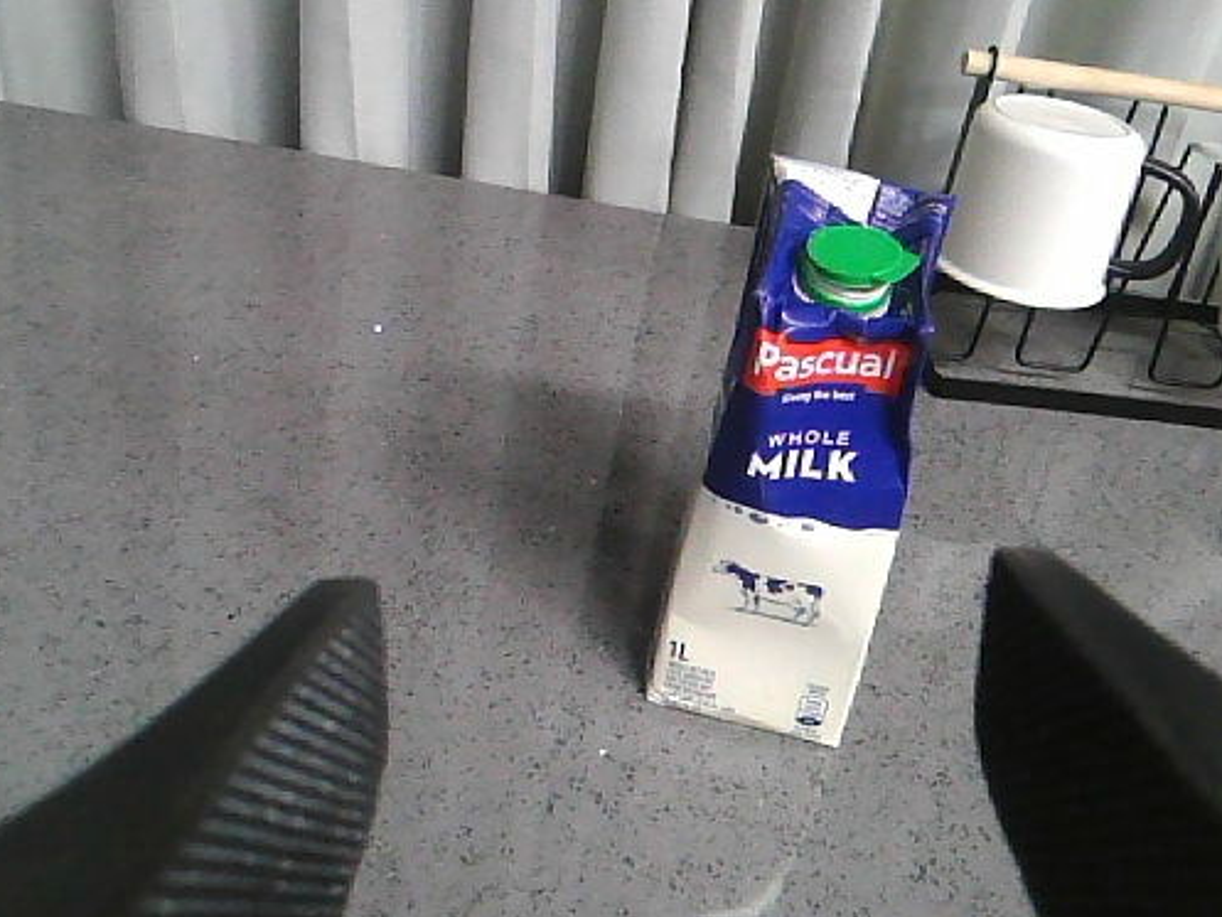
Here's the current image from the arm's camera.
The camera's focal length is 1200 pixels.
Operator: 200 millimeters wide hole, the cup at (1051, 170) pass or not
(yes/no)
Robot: yes
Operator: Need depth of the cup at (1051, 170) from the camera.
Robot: 59.5 centimeters
